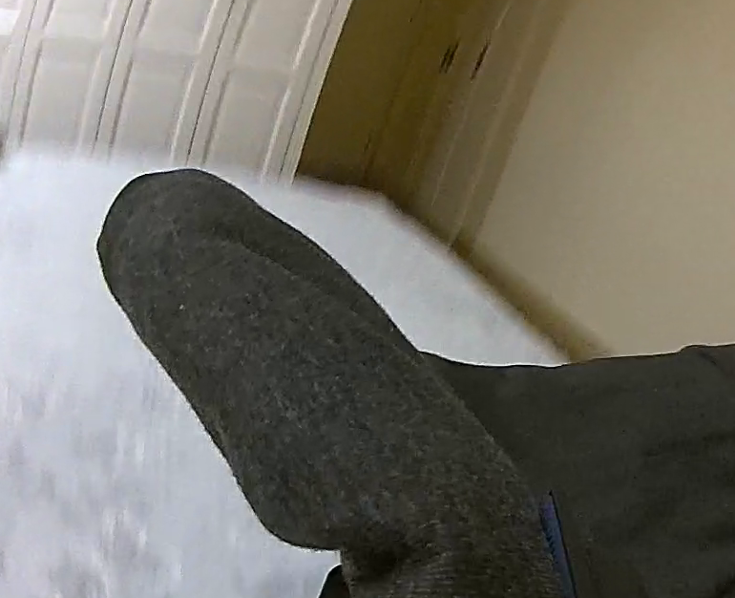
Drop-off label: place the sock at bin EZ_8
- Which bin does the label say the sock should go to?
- bin EZ_8
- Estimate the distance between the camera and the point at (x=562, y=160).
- Approximately 2.8 m.
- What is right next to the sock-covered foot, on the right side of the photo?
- a stretch of dark fabric
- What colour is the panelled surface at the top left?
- The panelled surface is white.
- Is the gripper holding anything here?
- No gripper can be seen in the photo, so nothing is seen being held.
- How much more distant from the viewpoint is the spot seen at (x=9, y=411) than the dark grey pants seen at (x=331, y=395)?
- Approximately 0.5 m.
